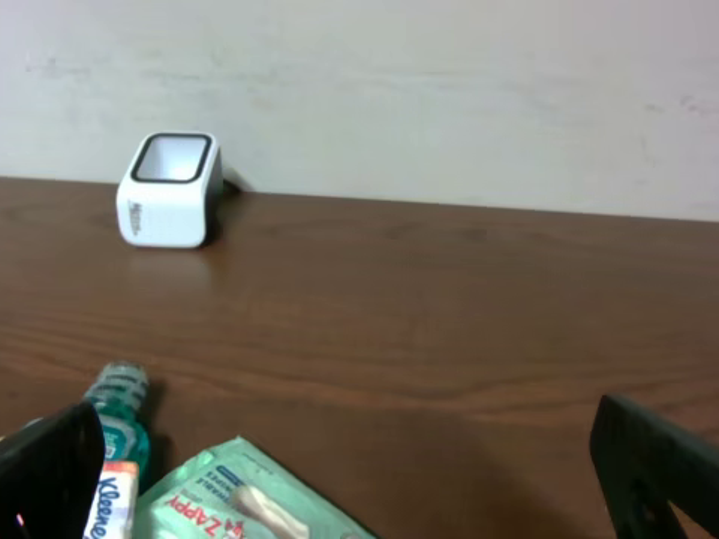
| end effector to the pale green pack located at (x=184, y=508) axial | 8.0 cm. |
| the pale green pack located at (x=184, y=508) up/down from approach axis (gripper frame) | 11.8 cm down. |
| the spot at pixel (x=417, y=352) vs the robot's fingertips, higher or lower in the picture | Higher. |
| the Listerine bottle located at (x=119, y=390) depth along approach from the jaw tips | 15.7 cm. |
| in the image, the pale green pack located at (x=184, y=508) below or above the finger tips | Below. |
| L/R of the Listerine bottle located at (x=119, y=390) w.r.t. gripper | Left. |
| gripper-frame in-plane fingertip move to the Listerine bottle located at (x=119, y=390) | 13.0 cm left; 11.3 cm down. |
